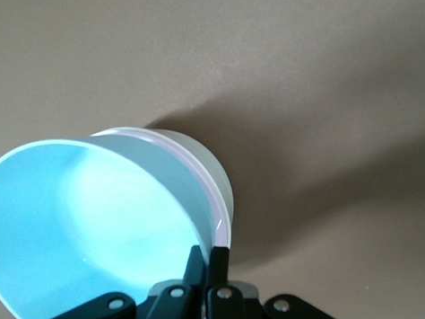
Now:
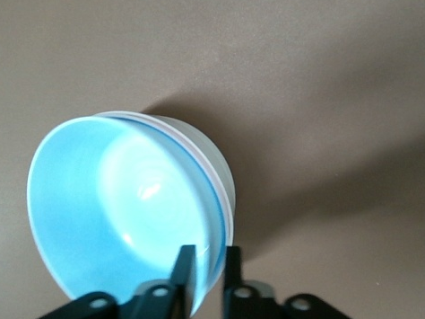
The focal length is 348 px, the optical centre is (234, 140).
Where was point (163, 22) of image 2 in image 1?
[165, 27]
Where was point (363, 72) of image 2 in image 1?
[367, 76]
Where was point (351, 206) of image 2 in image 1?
[356, 210]
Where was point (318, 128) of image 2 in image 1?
[322, 132]
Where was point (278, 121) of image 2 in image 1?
[281, 126]
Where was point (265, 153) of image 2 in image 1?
[269, 157]
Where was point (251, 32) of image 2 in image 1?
[254, 37]
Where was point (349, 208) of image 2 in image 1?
[353, 212]
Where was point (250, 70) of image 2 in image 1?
[253, 75]
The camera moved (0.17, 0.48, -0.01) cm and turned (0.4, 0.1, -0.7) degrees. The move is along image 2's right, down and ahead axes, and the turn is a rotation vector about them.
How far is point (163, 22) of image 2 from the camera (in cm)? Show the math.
Same point in image 1: (165, 27)
Lens distortion: small
With the camera's turn undone = (165, 27) rotated by (-0.4, -0.1, 0.7) degrees = (166, 29)
Disparity in y = 29 - 22 = 7 px, too small to triangulate
Depth by eye ~ 21.7 cm
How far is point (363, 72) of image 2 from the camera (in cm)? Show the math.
Same point in image 1: (367, 76)
Lens distortion: small
With the camera's turn undone = (367, 76) rotated by (-0.4, -0.1, 0.7) degrees = (367, 80)
Disparity in y = 80 - 72 = 8 px, too small to triangulate
Depth by eye ~ 19.1 cm
